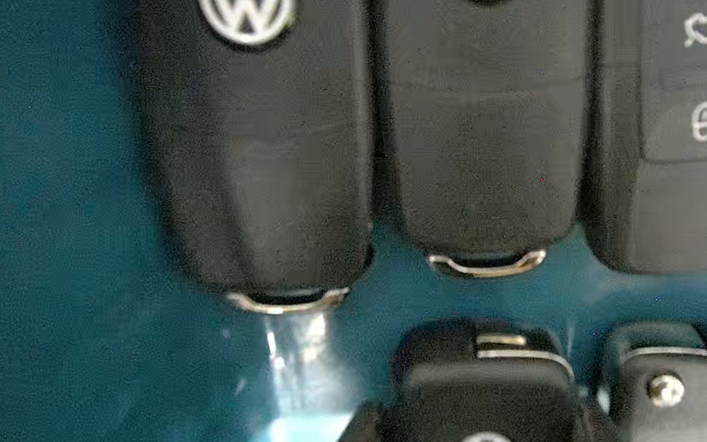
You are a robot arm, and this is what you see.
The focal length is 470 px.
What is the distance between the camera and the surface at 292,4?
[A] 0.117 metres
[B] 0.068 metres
B
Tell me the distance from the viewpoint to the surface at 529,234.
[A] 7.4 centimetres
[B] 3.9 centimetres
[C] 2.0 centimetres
A
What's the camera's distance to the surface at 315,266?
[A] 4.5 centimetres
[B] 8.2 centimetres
B
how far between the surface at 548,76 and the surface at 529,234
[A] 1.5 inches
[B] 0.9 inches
B
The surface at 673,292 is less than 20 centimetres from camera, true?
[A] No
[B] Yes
B
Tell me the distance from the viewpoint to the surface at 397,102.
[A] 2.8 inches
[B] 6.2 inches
A
